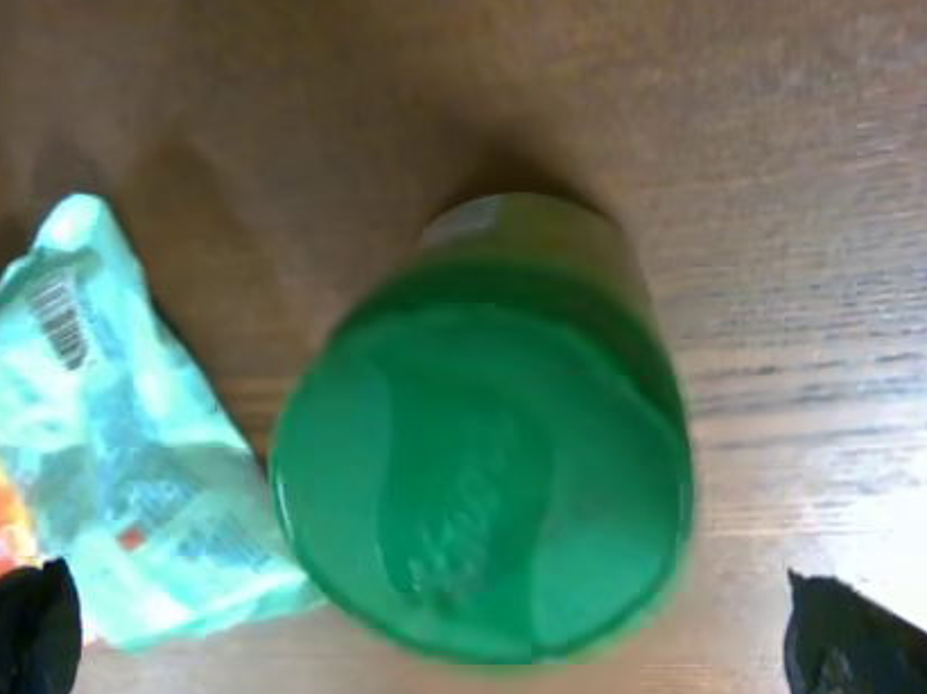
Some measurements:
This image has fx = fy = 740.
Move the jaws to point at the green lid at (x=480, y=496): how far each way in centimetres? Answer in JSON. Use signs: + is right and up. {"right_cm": 0.9, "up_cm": 0.8}
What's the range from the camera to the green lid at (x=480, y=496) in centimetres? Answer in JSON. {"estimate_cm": 10.5}
